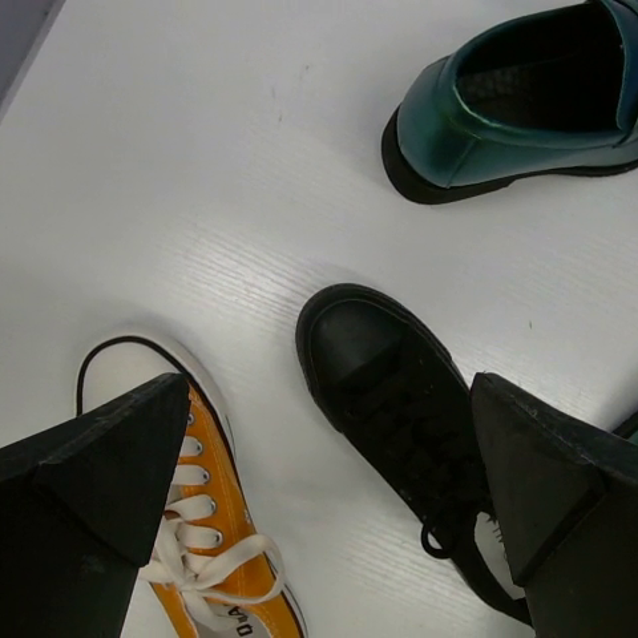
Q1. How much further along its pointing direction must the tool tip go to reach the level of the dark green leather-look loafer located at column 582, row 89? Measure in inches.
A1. 9.6 inches.

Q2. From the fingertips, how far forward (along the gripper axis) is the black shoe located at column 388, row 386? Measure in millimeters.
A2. Estimated 86 millimeters.

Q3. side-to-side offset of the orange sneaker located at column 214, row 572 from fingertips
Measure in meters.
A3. About 0.064 meters left.

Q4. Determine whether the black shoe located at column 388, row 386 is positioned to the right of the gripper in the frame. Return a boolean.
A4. True

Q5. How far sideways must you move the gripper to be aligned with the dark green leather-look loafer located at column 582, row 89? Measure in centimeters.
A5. Estimate: 15.6 centimeters right.

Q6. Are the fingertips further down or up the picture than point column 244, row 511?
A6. In the picture, the fingertips appear further up.

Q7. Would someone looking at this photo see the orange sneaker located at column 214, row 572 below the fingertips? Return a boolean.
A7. True.

